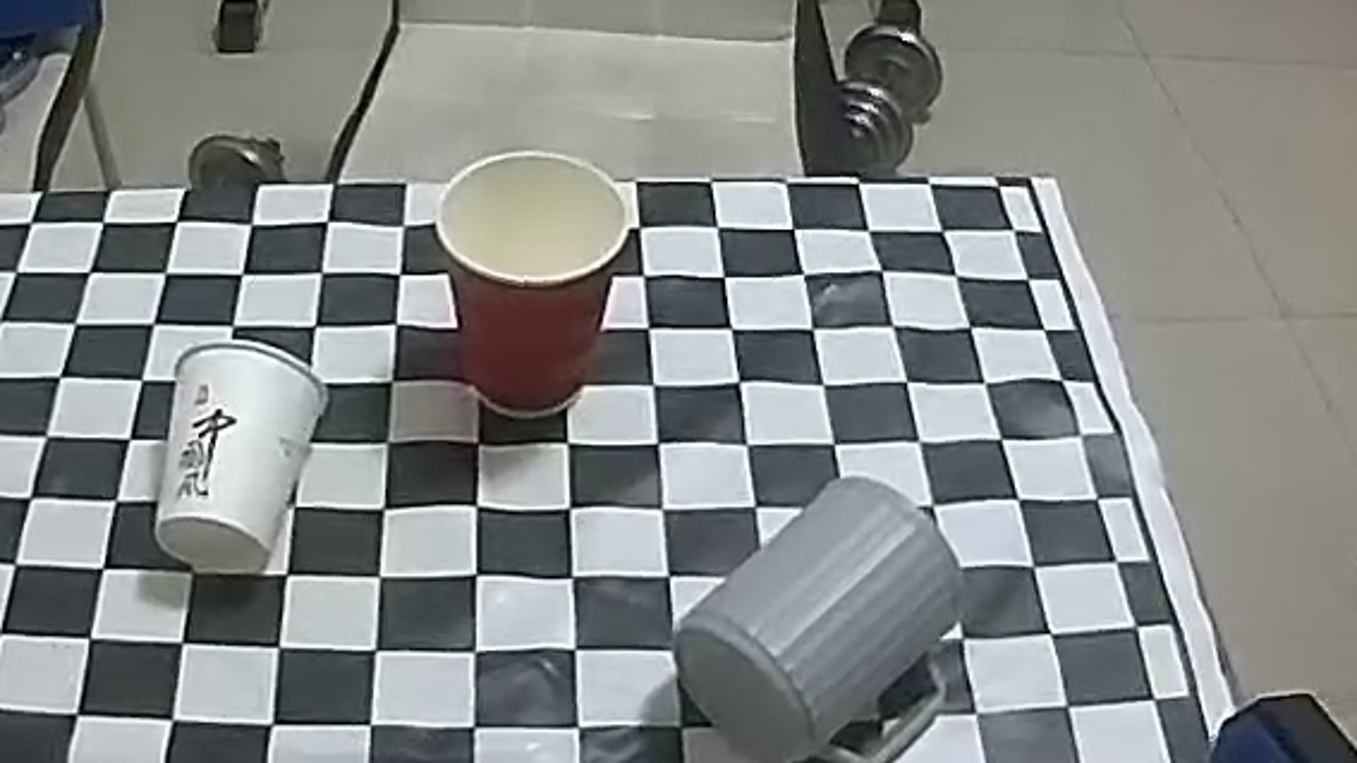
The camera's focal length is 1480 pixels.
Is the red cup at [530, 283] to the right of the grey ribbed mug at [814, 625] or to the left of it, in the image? left
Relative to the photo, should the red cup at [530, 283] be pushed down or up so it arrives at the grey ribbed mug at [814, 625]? down
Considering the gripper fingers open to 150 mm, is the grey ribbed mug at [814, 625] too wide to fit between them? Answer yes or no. no
